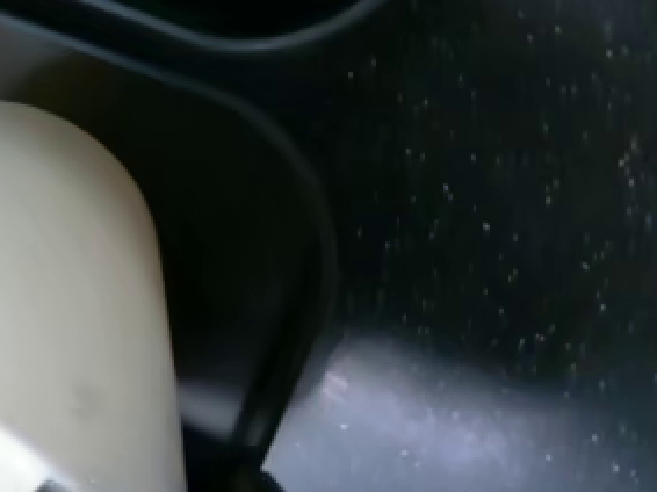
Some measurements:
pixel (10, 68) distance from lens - 135 millimetres
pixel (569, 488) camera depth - 138 millimetres
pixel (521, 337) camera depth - 133 millimetres
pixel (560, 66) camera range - 124 millimetres
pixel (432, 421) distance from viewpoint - 138 millimetres
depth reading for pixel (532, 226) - 129 millimetres
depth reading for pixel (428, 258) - 132 millimetres
